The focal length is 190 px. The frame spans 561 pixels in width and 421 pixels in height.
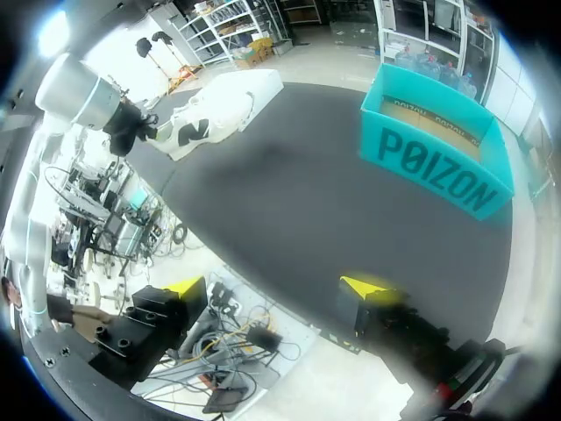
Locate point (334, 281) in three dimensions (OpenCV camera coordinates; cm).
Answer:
(12.3, 14.0, 34.7)

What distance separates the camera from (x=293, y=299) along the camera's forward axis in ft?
1.183

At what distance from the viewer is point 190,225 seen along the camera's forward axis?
528 mm

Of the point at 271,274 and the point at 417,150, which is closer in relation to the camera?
the point at 417,150

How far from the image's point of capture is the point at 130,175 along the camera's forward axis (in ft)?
8.180

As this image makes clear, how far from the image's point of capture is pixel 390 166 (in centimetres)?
37.2

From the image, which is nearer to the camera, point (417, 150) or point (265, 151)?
point (417, 150)

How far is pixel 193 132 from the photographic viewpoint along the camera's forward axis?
37.9 cm

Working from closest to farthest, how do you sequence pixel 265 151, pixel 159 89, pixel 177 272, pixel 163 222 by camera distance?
pixel 265 151 → pixel 177 272 → pixel 163 222 → pixel 159 89

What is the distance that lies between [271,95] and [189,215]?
1.760 ft

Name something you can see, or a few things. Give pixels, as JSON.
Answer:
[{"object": "teal shoebox", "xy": [438, 158]}]

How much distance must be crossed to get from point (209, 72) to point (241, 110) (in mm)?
4431

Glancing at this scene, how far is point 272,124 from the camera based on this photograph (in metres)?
0.572

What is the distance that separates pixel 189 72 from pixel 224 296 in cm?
513.5

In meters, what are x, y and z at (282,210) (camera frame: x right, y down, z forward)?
(0.020, -0.006, 0.444)

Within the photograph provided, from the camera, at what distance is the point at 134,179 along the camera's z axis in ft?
7.756

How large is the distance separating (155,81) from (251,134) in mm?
4659

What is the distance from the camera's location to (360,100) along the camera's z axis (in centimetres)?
49.8
